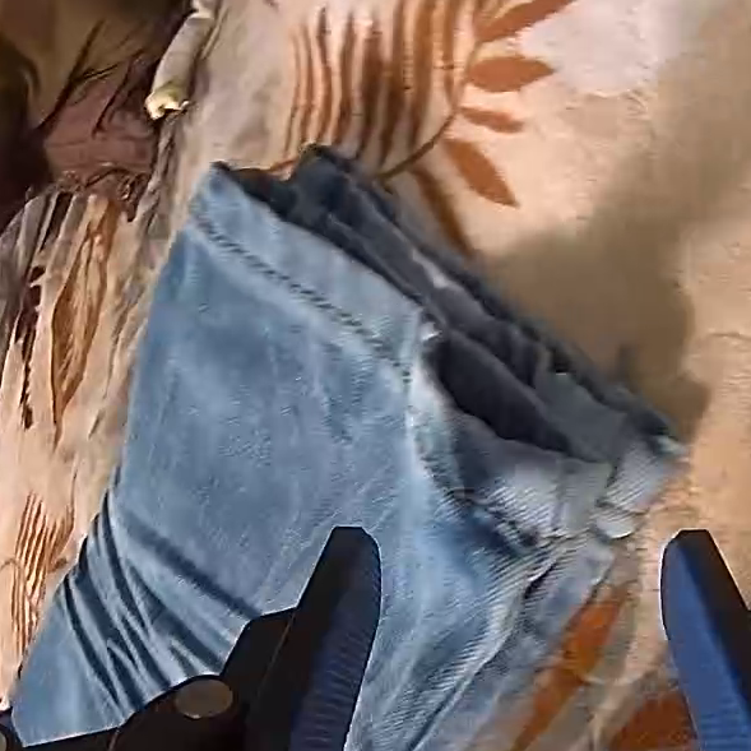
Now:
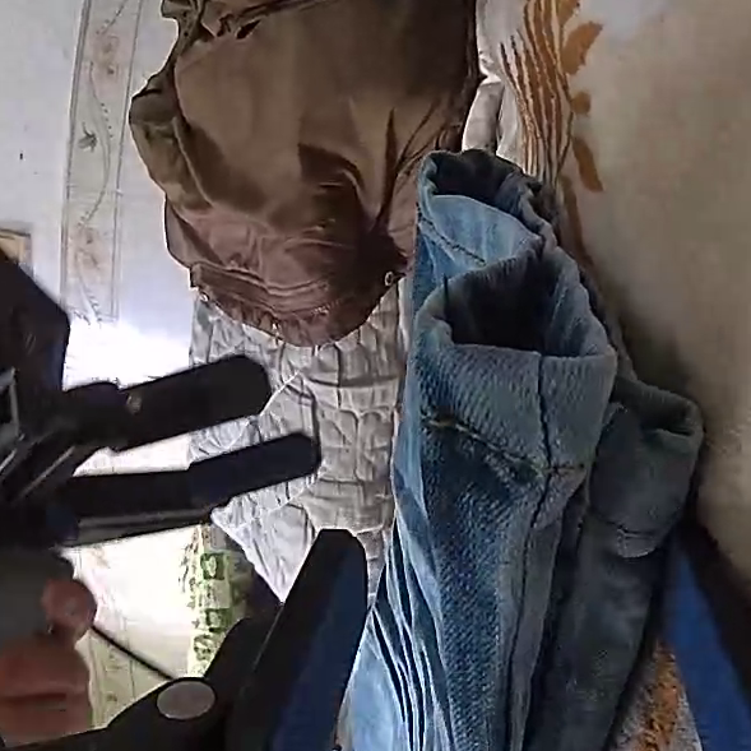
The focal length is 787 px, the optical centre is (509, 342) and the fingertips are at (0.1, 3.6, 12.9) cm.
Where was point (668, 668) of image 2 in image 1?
[603, 610]
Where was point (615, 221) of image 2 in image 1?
[526, 235]
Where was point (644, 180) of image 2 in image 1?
[583, 213]
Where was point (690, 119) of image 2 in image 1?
[657, 182]
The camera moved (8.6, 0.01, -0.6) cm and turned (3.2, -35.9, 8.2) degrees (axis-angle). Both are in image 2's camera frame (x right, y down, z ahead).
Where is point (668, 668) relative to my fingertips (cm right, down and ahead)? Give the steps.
In image 1: (603, 610)
Lens distortion: noticeable, but triangulation still works here
With the camera's turn undone = (603, 610) rotated by (-3.2, 35.9, -8.2) degrees = (1314, 706)
Disparity in x = 1314 − 668 = 646 px
Pixels from centre = 1314 − 509 = 805 px
Depth = (focal length × move right − pixels from centre × move ahead) ÷ disparity = (787 × 8.6 − 805 × (-0.6)) ÷ 646 = (6768.2 − (-483)) ÷ 646 = 7251.2 ÷ 646 = 11.2 cm
Right of the camera ≈ 2.4 cm
Down from the camera ≈ 5.0 cm
Offset = (right, down, depth) − fingertips = (2.4, 5.0, 11.2) − (0.1, 3.6, 12.9) = (2.3, 1.4, -1.7) cm
Would the fingertips close on that exact spot? maybe
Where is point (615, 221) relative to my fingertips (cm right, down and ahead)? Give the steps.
In image 1: (526, 235)
Lens distortion: small
With the camera's turn undone = (526, 235) rotated by (-3.2, 35.9, -8.2) degrees = (1082, 217)
Disparity in x = 1082 − 615 = 467 px
Pixels from centre = 1082 − 509 = 573 px
Depth = (focal length × move right − pixels from centre × move ahead) ÷ disparity = (787 × 8.6 − 573 × (-0.6)) ÷ 467 = (6768.2 − (-343.8)) ÷ 467 = 7112 ÷ 467 = 15.2 cm
Right of the camera = (x − centre x) × depth ÷ focal length = (615 − 509) × 15.2 ÷ 787 = 2.0 cm
Down from the camera = (y − centre y) × depth ÷ focal length = (221 − 342) × 15.2 ÷ 787 = -2.3 cm
Offset = (right, down, depth) − fingertips = (2.0, -2.3, 15.2) − (0.1, 3.6, 12.9) = (1.9, -5.9, 2.3) cm
Would the fingertips close on that exact spot? no
